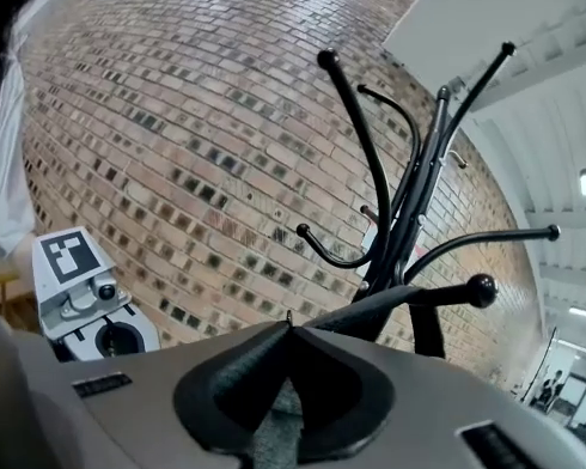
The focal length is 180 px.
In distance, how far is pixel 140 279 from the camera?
1.698ft

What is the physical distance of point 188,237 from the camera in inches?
21.58

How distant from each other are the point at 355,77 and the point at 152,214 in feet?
3.276

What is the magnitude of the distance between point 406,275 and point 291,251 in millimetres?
442

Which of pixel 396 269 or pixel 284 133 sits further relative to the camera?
pixel 284 133

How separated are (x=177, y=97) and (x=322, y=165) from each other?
0.615m

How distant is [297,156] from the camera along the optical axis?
1.978 feet

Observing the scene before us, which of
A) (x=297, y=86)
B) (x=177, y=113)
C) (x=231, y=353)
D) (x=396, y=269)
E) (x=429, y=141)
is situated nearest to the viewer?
(x=231, y=353)

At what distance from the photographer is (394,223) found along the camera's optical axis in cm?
20.8

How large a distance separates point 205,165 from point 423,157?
0.601 meters

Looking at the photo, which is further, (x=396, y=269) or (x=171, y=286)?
(x=171, y=286)

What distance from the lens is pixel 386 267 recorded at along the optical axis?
0.194 meters

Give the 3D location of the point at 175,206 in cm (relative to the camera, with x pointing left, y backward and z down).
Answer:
(39.5, -53.7, -9.5)

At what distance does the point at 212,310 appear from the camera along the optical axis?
0.567 meters

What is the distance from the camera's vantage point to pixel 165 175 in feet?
1.724

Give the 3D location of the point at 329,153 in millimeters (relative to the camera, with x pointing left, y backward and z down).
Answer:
(-134, -622, -297)

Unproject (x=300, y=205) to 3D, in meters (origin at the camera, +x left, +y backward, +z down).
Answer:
(-0.027, -0.610, -0.101)

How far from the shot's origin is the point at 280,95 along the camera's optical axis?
1.910 feet

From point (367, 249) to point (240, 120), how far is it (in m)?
0.666

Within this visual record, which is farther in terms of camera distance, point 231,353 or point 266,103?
point 266,103

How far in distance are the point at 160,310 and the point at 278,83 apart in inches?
37.76

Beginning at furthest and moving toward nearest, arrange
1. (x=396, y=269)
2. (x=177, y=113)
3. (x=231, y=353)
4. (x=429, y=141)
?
(x=177, y=113) → (x=429, y=141) → (x=396, y=269) → (x=231, y=353)

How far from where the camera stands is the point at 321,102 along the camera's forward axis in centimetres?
61.0
